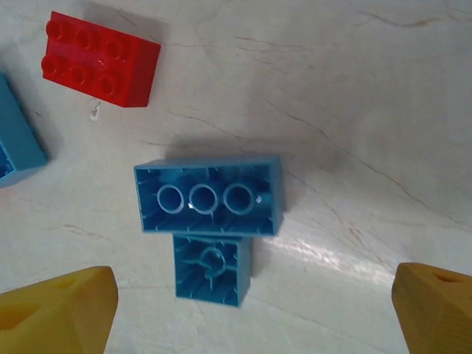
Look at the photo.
Judging by the image, which way, down or up, should the large blue brick @ (209, 197) go to reach the smaller blue brick @ (211, 269)?
down
Is the hand placed to the left of the smaller blue brick @ (211, 269)?
no
Tell me: does a rightward step of the gripper take it toward the large blue brick @ (209, 197)?
no
